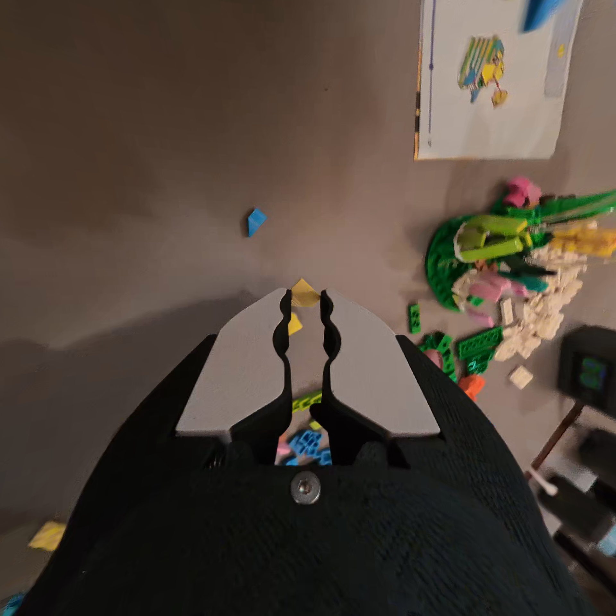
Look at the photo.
Let me know the depth of the spot at pixel (467,130). I need it in millimeters. 178
Estimate the real-world distance between the small yellow wedge brick at (302,295) and the spot at pixel (467,130). I need it in millimeters. 164
Tell me how far into the scene the small yellow wedge brick at (302,295) sits, measured from the camera. I need it in millimeters. 145
Is the spot at pixel (48,407) or is the spot at pixel (453,335) the farther one from the camera? spot at pixel (453,335)
